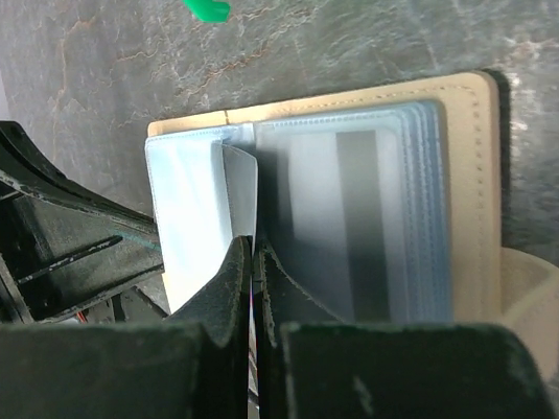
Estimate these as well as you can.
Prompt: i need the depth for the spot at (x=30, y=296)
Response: 18.5 cm

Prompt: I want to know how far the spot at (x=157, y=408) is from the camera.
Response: 3.0 cm

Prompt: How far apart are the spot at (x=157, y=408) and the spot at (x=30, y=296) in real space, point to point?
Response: 19.0 cm

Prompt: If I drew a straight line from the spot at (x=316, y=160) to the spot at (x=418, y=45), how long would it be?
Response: 4.4 cm

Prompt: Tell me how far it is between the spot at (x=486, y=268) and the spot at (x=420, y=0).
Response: 6.7 cm

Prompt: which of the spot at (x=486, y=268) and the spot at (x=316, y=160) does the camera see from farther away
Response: the spot at (x=316, y=160)

